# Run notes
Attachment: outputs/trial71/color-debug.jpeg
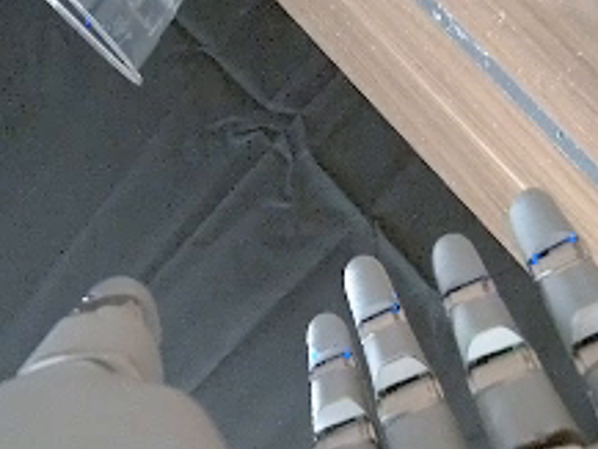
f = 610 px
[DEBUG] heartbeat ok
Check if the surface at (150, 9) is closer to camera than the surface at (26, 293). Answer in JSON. {"result": true}
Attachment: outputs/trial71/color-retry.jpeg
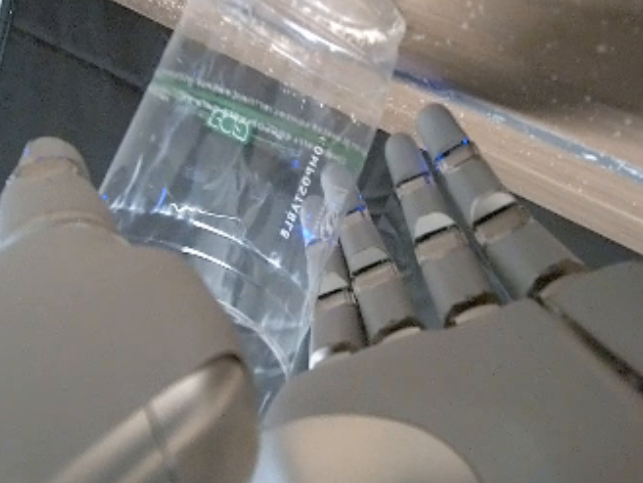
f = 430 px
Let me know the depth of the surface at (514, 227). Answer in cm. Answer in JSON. {"result_cm": 10.2}
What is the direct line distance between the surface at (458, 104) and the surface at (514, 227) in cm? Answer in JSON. {"result_cm": 10.8}
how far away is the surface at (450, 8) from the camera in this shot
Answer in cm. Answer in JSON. {"result_cm": 10.6}
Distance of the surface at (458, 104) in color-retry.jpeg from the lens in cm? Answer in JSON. {"result_cm": 19.4}
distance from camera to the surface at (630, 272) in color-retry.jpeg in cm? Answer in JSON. {"result_cm": 6.8}
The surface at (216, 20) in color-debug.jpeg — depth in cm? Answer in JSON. {"result_cm": 64.8}
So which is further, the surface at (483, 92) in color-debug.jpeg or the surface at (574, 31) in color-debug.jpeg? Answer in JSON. {"result": "surface at (483, 92) in color-debug.jpeg"}
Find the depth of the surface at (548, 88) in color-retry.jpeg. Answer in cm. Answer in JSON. {"result_cm": 12.4}
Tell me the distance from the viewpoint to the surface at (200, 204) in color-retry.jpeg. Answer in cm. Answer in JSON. {"result_cm": 11.4}
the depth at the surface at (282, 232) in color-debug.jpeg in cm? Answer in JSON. {"result_cm": 58.5}
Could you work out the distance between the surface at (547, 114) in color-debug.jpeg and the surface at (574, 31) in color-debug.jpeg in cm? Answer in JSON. {"result_cm": 6.8}
